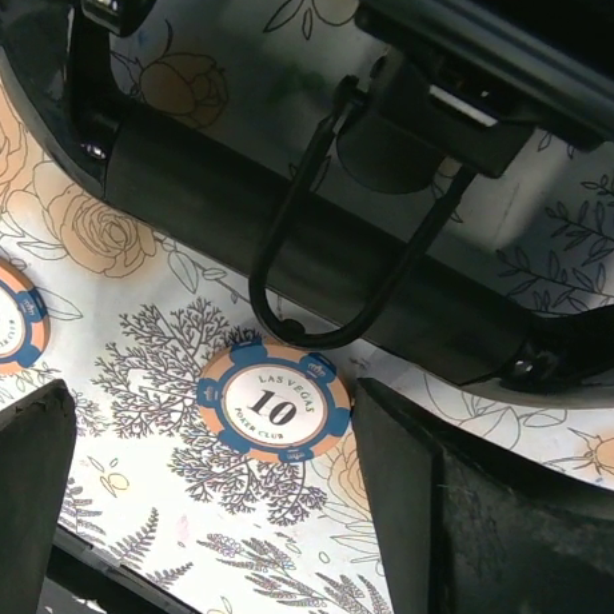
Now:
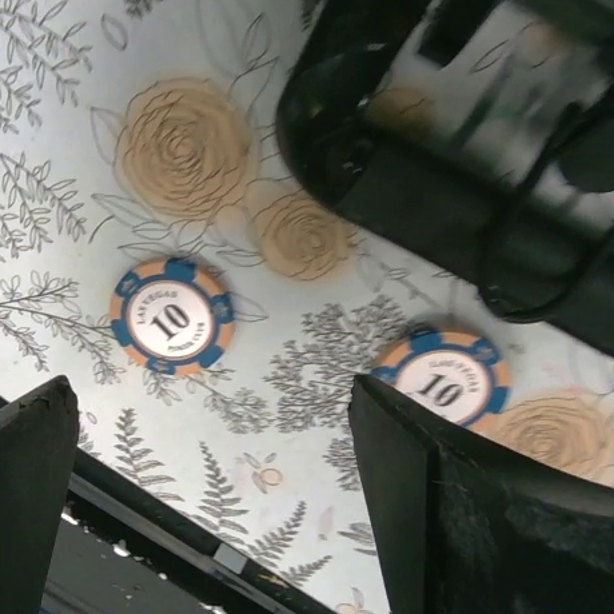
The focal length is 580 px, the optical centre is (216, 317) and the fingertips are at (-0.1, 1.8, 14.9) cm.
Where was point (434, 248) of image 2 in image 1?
[219, 251]
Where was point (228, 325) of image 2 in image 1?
[40, 323]
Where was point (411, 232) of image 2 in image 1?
[191, 231]
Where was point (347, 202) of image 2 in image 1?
[111, 191]
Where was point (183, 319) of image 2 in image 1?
out of view
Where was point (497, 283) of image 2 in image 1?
[291, 298]
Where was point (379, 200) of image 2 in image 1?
[145, 192]
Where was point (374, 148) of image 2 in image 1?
[119, 129]
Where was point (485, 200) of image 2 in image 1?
[261, 199]
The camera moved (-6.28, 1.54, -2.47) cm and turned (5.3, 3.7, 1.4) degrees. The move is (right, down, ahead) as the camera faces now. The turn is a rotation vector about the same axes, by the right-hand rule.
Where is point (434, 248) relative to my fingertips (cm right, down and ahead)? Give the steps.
Match in image 1: (219, 251)
Lens distortion: small
Without the rotation = (219, 251) rotated by (-5.3, -3.7, -1.4) degrees = (181, 305)
Disparity in x = 181 − 434 = -253 px
Pixels from centre = 181 − 216 = -35 px
Depth = (focal length × move right − pixels from centre × move ahead) ÷ disparity = (580 × (-6.28) − (-35) × (-2.47)) ÷ (-253) = (-3642.4 − 86.45) ÷ (-253) = -3728.85 ÷ (-253) = 14.7 cm
Right of the camera = (x − centre x) × depth ÷ focal length = (434 − 216) × 14.7 ÷ 580 = 5.5 cm
Down from the camera = (y − centre y) × depth ÷ focal length = (248 − 317) × 14.7 ÷ 580 = -1.7 cm
From the fingertips = (right, down, depth) − fingertips = (5.5, -1.7, 14.7) − (-0.1, 1.8, 14.9) = (5.6, -3.5, -0.2) cm
Would the fingertips close on that exact spot? no
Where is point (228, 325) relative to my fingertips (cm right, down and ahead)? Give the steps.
Match in image 1: (40, 323)
Lens distortion: small
Without the rotation = (40, 323) rotated by (-5.3, -3.7, -1.4) degrees = (-2, 383)
Disparity in x = -2 − 228 = -230 px
Pixels from centre = -2 − 216 = -218 px
Depth = (focal length × move right − pixels from centre × move ahead) ÷ disparity = (580 × (-6.28) − (-218) × (-2.47)) ÷ (-230) = (-3642.4 − 538.46) ÷ (-230) = -4180.86 ÷ (-230) = 18.2 cm
Right of the camera = (x − centre x) × depth ÷ focal length = (228 − 216) × 18.2 ÷ 580 = 0.4 cm
Down from the camera = (y − centre y) × depth ÷ focal length = (325 − 317) × 18.2 ÷ 580 = 0.3 cm
From the fingertips = (right, down, depth) − fingertips = (0.4, 0.3, 18.2) − (-0.1, 1.8, 14.9) = (0.5, -1.5, 3.3) cm
Would the fingertips close on that exact spot? no
